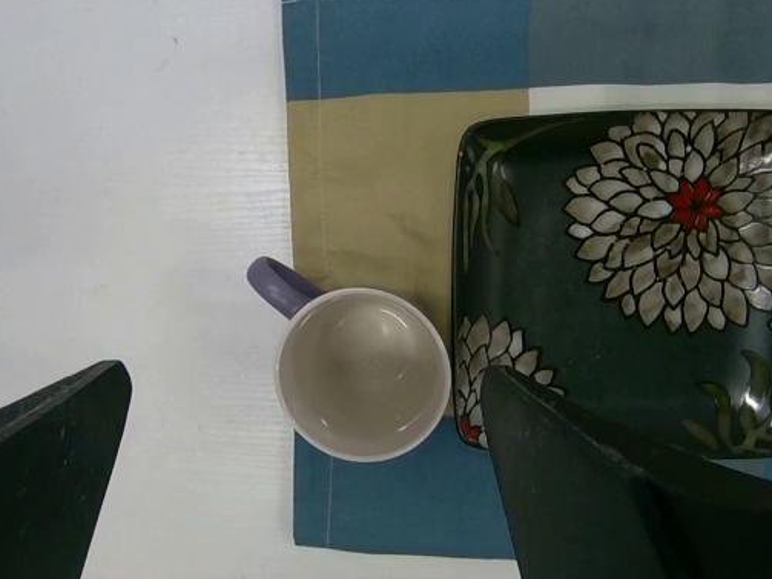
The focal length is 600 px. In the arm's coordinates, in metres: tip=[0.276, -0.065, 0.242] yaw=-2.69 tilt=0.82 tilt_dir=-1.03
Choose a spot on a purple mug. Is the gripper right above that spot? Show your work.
Purple mug: at (362, 373)
Going straight down, the gripper lands at: (352, 314)
Error right in the image ~ 0.005 m
Error up in the image ~ -0.039 m
Image right, in the arm's axes = (cos(yaw), sin(yaw)) = (cos(-2.69), sin(-2.69)) = (-0.900, -0.436)
Image up, in the arm's axes = (-sin(yaw), cos(yaw)) = (0.436, -0.900)
Move = error right * image right + error up * image up = 0.005 * (-0.900, -0.436) + (-0.039) * (0.436, -0.900) = (-0.022, 0.033) m
Goal = tip + move = (0.276, -0.065) + (-0.022, 0.033) = (0.254, -0.032) m
Length of the move = sqrt((-0.022)**2 + 0.033**2) = 0.040 m
Lined up (within 0.02 m)? 0.040 >= 0.02, so no
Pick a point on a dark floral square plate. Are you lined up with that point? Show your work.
Dark floral square plate: at (640, 274)
Going straight down, the gripper lands at: (352, 314)
Error right in the image ~ 0.166 m
Error up in the image ~ 0.024 m
Image right, in the arm's axes = (cos(yaw), sin(yaw)) = (cos(-2.69), sin(-2.69)) = (-0.900, -0.436)
Image up, in the arm's axes = (-sin(yaw), cos(yaw)) = (0.436, -0.900)
Move = error right * image right + error up * image up = 0.166 * (-0.900, -0.436) + 0.024 * (0.436, -0.900) = (-0.139, -0.094) m
Goal = tip + move = (0.276, -0.065) + (-0.139, -0.094) = (0.137, -0.159) m
Length of the move = sqrt((-0.139)**2 + (-0.094)**2) = 0.168 m
Lined up (within 0.02 m)? 0.168 >= 0.02, so no
